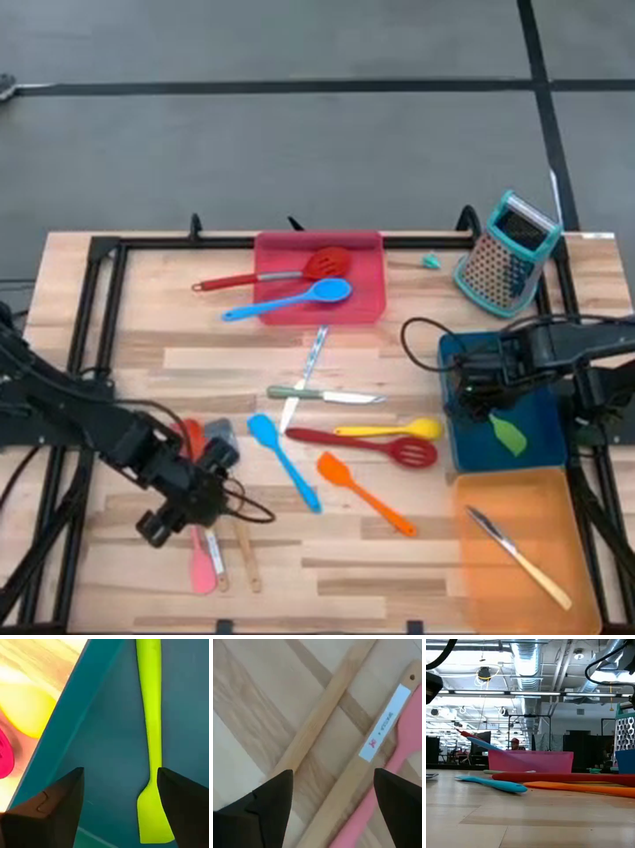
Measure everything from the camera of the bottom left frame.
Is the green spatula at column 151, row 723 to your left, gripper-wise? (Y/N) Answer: N
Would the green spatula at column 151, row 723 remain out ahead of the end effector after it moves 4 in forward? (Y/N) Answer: N
